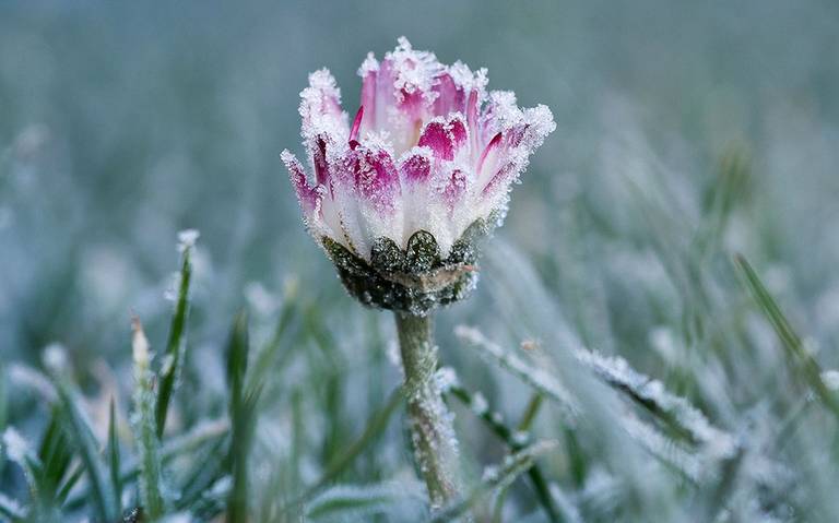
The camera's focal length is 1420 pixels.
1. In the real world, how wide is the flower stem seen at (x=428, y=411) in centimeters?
0.2
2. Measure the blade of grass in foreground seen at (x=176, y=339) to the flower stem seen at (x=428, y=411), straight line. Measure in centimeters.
1.7
